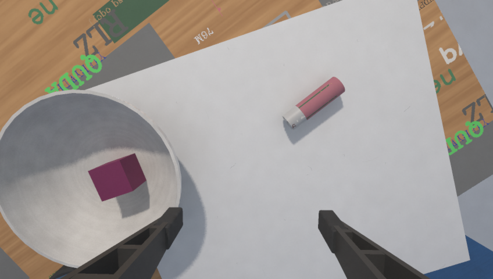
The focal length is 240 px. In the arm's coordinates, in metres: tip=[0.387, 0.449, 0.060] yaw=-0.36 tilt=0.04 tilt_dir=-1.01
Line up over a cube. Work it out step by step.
Cube: pixel (117, 177)
Where the gripper would land: (246, 159)
Gap right in the image: about -0.133 m
Gap up in the image: about -0.010 m
Image right, in the arm's axes = (cos(yaw), sin(yaw)) = (cos(-0.36), sin(-0.36)) = (0.936, -0.352)
Image up, in the arm's axes = (-sin(yaw), cos(yaw)) = (0.352, 0.936)
Move = gap right * image right + gap up * image up = -0.133 * (0.936, -0.352) + (-0.010) * (0.352, 0.936) = (-0.128, 0.037) m
New position = tip + move = (0.387, 0.449) + (-0.128, 0.037) = (0.259, 0.486) m
Length of the move = sqrt((-0.128)^2 + 0.037^2) = 0.133 m
Lined up to begin with (within 0.02 m)? 0.133 >= 0.02, so no
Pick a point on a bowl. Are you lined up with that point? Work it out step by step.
Bowl: pixel (61, 180)
Where the gripper would land: (246, 159)
Gap right in the image: about -0.212 m
Gap up in the image: about -0.022 m
Image right, in the arm's axes = (cos(yaw), sin(yaw)) = (cos(-0.36), sin(-0.36)) = (0.936, -0.352)
Image up, in the arm's axes = (-sin(yaw), cos(yaw)) = (0.352, 0.936)
Move = gap right * image right + gap up * image up = -0.212 * (0.936, -0.352) + (-0.022) * (0.352, 0.936) = (-0.206, 0.054) m
New position = tip + move = (0.387, 0.449) + (-0.206, 0.054) = (0.181, 0.503) m
Length of the move = sqrt((-0.206)^2 + 0.054^2) = 0.213 m
Lined up (within 0.02 m)? 0.213 >= 0.02, so no
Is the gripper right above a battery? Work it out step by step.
Battery: pixel (314, 103)
Where the gripper would land: (246, 159)
Gap right in the image: about 0.071 m
Gap up in the image: about 0.066 m
Image right, in the arm's axes = (cos(yaw), sin(yaw)) = (cos(-0.36), sin(-0.36)) = (0.936, -0.352)
Image up, in the arm's axes = (-sin(yaw), cos(yaw)) = (0.352, 0.936)
Move = gap right * image right + gap up * image up = 0.071 * (0.936, -0.352) + 0.066 * (0.352, 0.936) = (0.090, 0.037) m
New position = tip + move = (0.387, 0.449) + (0.090, 0.037) = (0.477, 0.486) m
Length of the move = sqrt(0.090^2 + 0.037^2) = 0.097 m
Lined up (within 0.02 m)? 0.097 >= 0.02, so no
